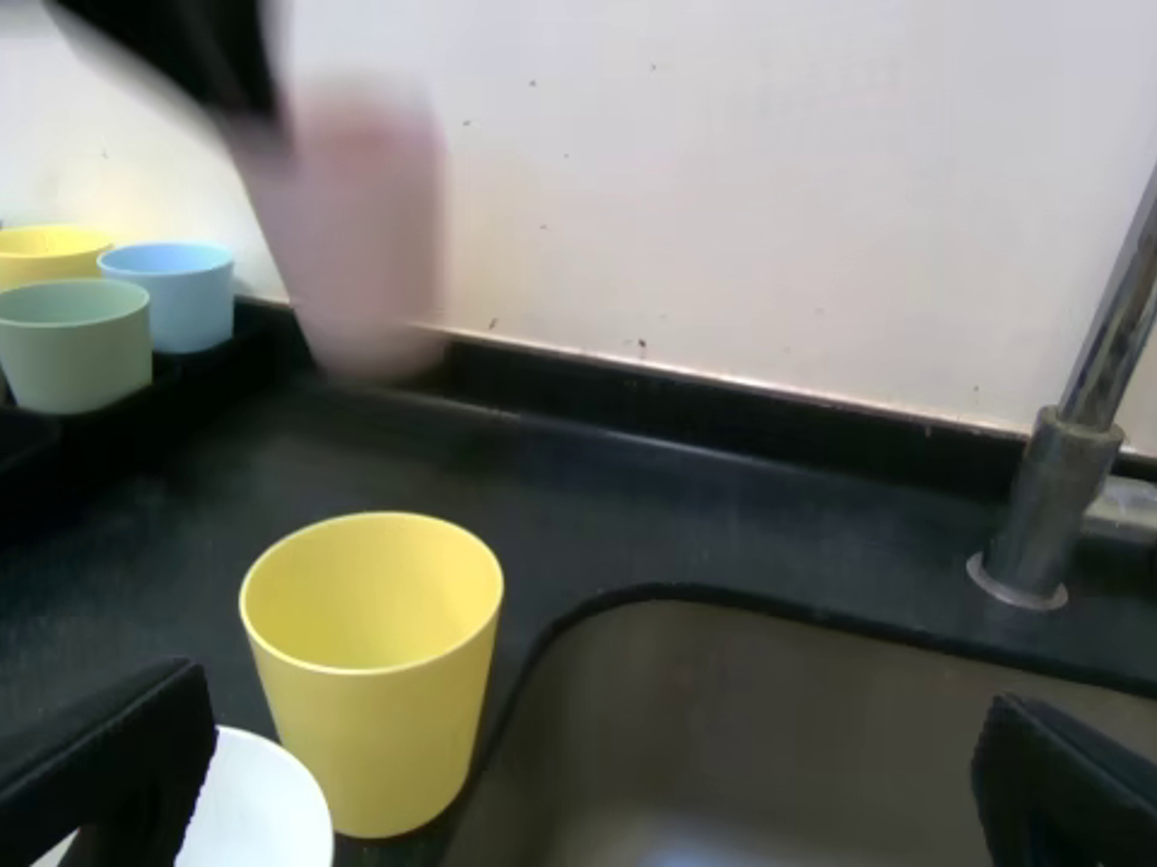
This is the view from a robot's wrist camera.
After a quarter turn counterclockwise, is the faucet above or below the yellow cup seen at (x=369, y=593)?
above
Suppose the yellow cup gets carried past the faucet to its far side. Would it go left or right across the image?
right
